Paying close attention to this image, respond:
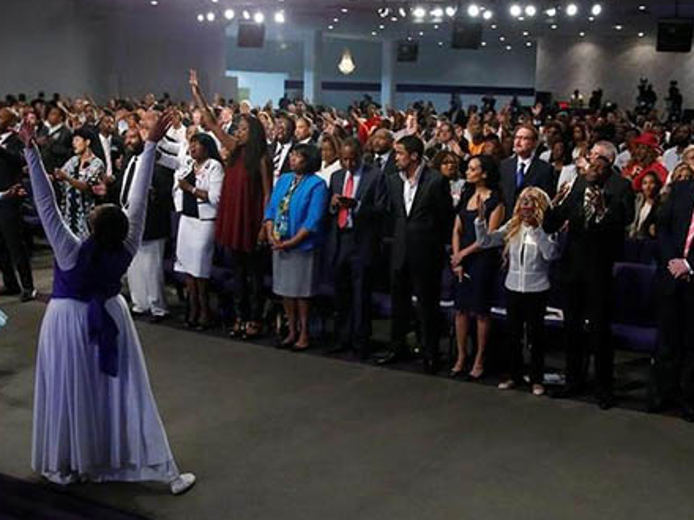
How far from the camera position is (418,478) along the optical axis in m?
4.71

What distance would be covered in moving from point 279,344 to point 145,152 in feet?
10.2

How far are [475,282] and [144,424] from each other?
2793 mm

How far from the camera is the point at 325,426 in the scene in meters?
5.46

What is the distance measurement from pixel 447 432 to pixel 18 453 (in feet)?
8.18

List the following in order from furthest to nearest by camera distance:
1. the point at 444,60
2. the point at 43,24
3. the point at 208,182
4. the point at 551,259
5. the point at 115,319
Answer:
the point at 444,60
the point at 43,24
the point at 208,182
the point at 551,259
the point at 115,319

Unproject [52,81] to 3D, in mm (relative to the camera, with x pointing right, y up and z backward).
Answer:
(-7628, 4644, -22786)

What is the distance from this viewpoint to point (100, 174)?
7.98 m

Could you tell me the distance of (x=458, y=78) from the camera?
41.4 meters

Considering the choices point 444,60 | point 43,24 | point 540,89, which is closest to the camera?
point 43,24

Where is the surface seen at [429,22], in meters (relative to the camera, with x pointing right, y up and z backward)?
(2.22, 6.36, -23.89)

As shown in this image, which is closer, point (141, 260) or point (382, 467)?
point (382, 467)

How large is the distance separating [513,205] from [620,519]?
116 inches

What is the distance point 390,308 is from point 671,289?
2150 millimetres

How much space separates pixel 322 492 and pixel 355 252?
262 cm

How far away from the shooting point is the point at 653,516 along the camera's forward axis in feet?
14.3

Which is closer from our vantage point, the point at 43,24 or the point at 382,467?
the point at 382,467

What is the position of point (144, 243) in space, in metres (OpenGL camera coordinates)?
(-1.77, 0.14, -7.72)

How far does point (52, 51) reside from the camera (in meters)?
22.7

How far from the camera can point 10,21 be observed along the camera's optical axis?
21.3m

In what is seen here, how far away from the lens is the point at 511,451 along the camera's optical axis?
512 cm

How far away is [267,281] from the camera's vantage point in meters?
7.58
